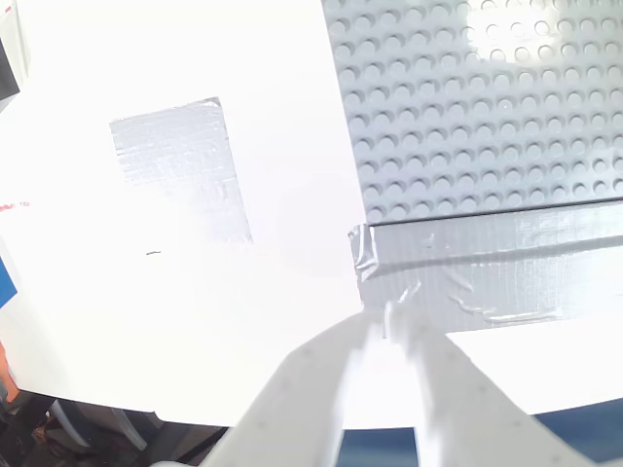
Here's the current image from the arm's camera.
The depth of pixel (322, 127) is 17.4cm.
From the viewpoint of this photo, pixel (168, 361) is 23.9cm away.
The straight-line distance between pixel (310, 41) and pixel (9, 275) is 21.3cm.
For pixel (310, 41) versus pixel (155, 171), closer to the camera is pixel (310, 41).
Measured from the camera, pixel (78, 372) is 26.6cm away.
